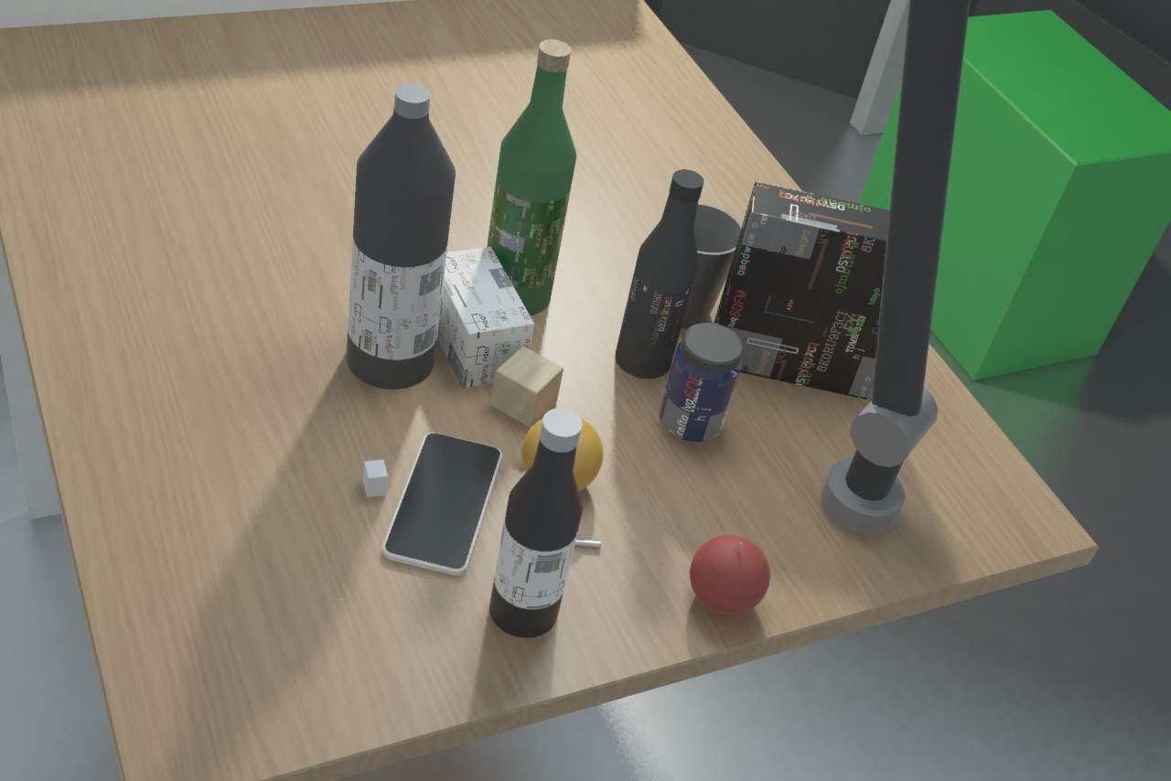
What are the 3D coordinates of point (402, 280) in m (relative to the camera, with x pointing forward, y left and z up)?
(1.292, 0.167, 0.101)

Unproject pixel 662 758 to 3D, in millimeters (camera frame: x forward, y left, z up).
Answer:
(2185, -120, -570)

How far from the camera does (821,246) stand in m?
1.364

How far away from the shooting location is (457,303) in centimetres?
138.2

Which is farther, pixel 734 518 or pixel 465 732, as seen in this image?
pixel 734 518

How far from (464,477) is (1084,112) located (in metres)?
1.890

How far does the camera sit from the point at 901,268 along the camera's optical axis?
1.174 meters

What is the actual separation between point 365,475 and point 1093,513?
188.2cm

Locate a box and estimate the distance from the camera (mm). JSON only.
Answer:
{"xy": [480, 316], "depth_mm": 1373}

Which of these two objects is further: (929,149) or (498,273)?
(498,273)

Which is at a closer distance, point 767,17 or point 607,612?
point 607,612

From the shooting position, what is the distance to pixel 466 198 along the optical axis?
5.350ft

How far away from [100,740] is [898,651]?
1294mm

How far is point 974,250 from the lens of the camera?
288.5 centimetres

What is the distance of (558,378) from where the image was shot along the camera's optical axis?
4.523 feet

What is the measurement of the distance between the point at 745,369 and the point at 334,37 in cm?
75.2

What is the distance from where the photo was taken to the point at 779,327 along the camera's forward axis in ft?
4.718

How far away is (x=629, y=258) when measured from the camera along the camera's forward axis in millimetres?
1598
